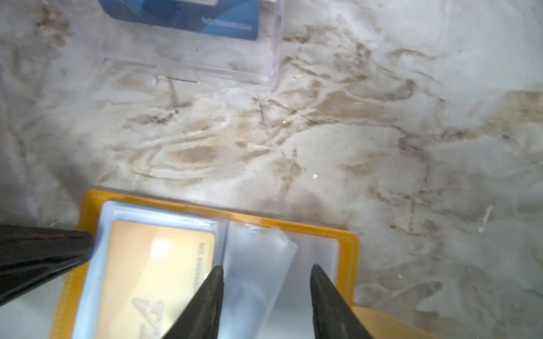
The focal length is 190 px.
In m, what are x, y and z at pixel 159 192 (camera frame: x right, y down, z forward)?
(-0.063, 0.014, 0.111)

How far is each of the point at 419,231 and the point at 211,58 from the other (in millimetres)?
160

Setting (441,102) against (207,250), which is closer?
(207,250)

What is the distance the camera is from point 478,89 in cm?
12.2

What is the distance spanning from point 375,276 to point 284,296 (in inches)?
2.21

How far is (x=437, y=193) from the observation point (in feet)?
0.387

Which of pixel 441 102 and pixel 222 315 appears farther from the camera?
pixel 441 102

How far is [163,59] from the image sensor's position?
114 millimetres

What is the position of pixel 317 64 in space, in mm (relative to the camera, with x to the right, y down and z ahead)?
(31, -60, 119)

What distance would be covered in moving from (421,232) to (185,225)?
139mm

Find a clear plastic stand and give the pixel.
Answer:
(264, 70)

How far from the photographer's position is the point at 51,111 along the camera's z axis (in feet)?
0.366

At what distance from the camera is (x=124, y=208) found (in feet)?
0.331

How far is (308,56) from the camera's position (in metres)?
0.119

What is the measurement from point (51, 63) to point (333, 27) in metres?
0.172

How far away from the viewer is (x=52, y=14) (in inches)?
4.50

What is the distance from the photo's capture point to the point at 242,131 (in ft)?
0.377
